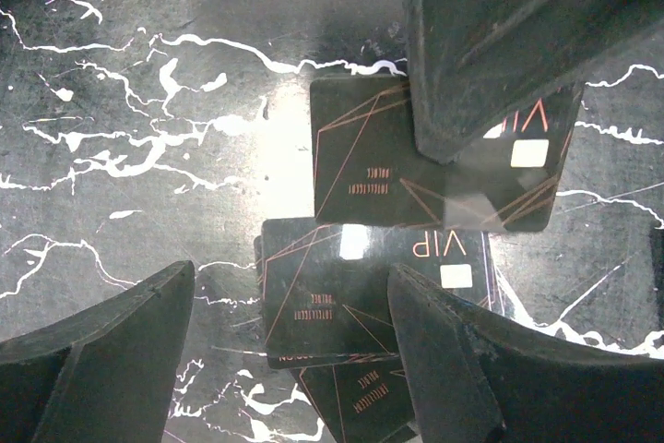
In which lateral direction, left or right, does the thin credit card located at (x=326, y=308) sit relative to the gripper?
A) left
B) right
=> B) right
